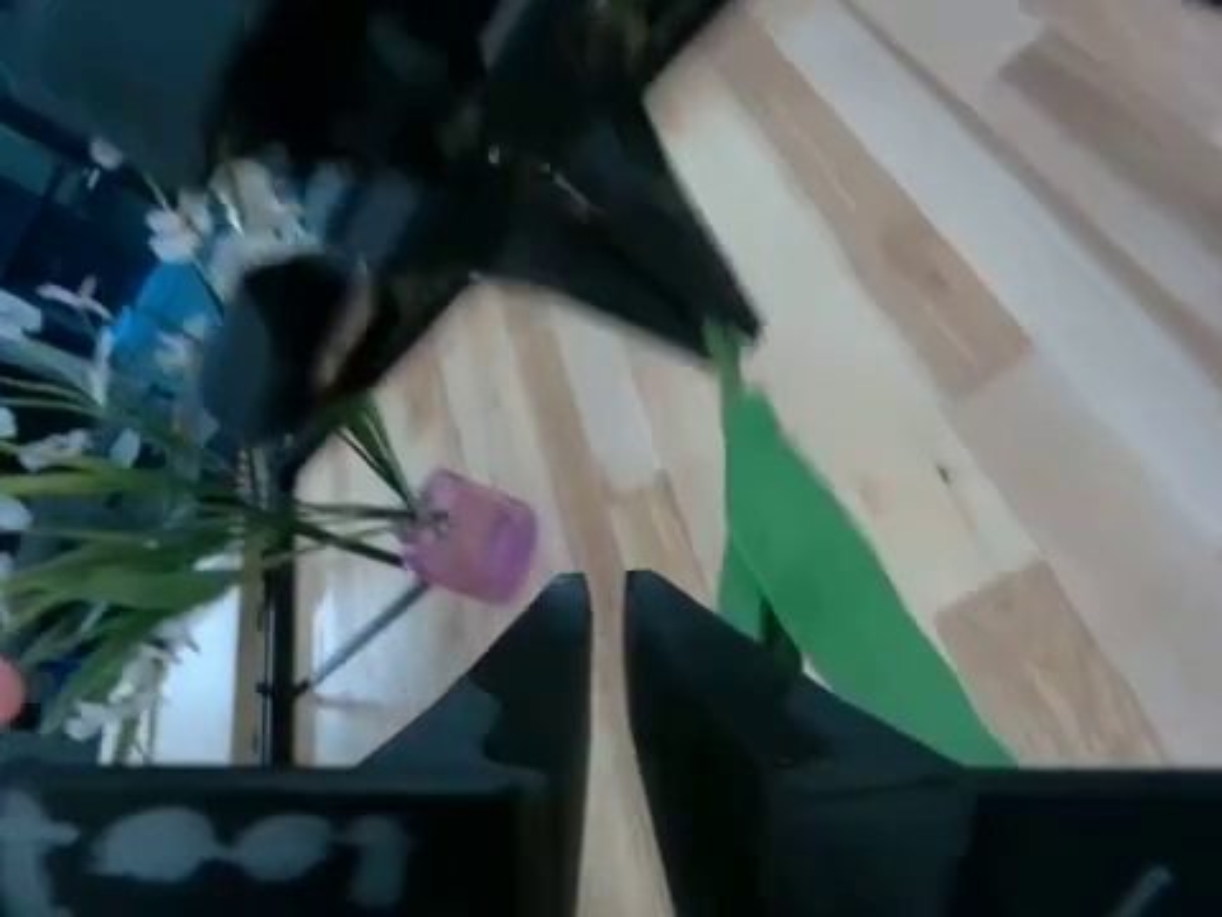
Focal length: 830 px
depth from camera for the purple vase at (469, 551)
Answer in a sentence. Its depth is about 49.7 cm.
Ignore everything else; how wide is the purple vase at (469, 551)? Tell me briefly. 6.7 cm or so.
